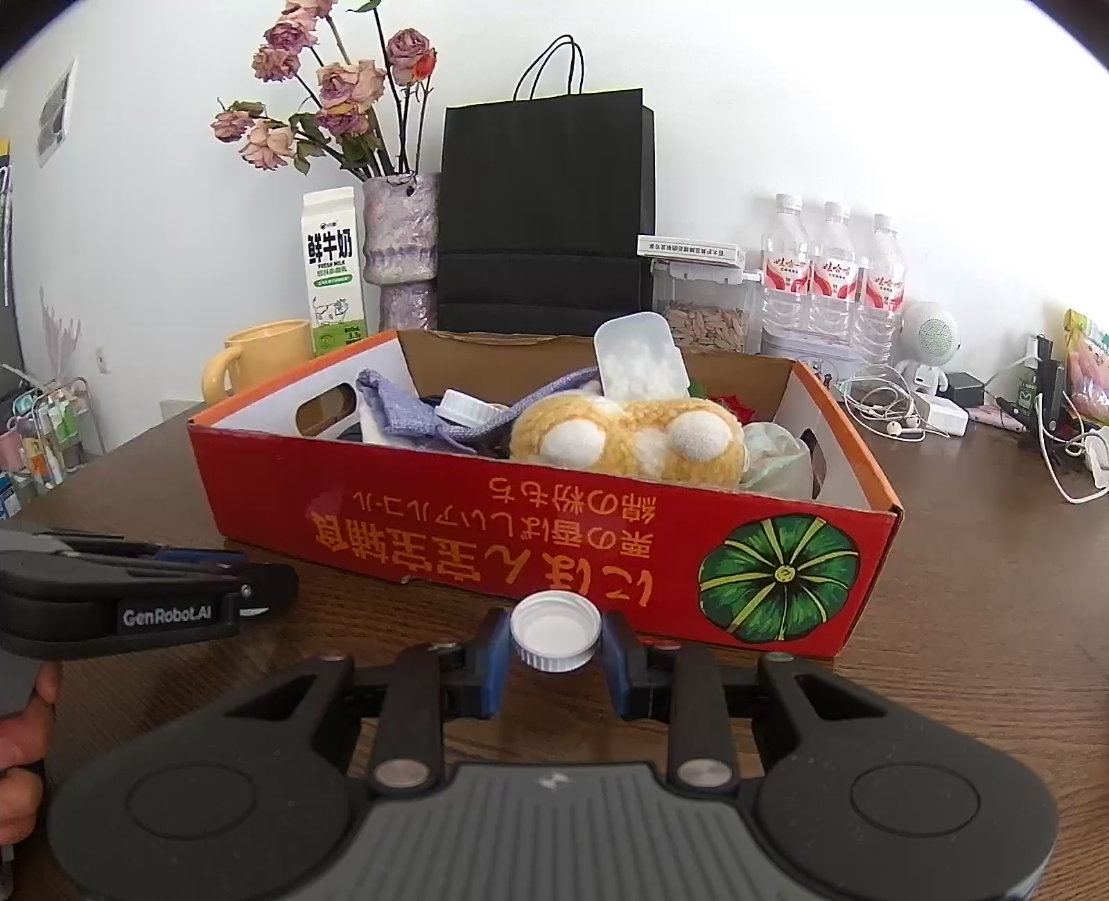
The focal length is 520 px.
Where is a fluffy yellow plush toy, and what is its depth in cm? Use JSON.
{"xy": [691, 442], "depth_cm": 19.4}
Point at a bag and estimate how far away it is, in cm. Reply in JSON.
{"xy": [548, 186], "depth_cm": 50.3}
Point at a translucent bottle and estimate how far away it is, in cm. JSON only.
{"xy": [787, 260], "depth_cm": 51.4}
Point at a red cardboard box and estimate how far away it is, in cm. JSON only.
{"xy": [721, 567], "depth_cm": 17.5}
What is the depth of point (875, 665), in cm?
18.0
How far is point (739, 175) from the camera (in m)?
0.52
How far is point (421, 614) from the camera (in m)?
0.21
